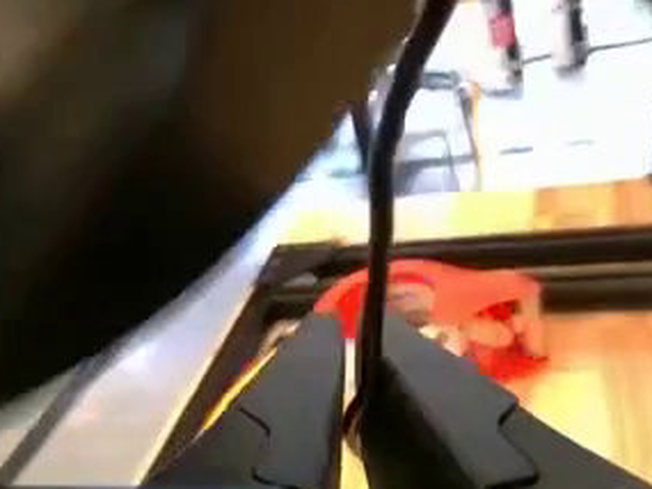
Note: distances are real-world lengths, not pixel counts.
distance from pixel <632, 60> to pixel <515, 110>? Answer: 1.8 feet
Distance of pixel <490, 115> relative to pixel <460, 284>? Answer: 8.4 feet
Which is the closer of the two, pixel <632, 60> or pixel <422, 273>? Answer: pixel <422, 273>
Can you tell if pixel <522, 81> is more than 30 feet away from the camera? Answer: no
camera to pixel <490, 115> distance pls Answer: 9.6 feet
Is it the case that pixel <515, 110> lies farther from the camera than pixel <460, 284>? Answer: yes
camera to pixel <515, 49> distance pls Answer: 10.5 feet
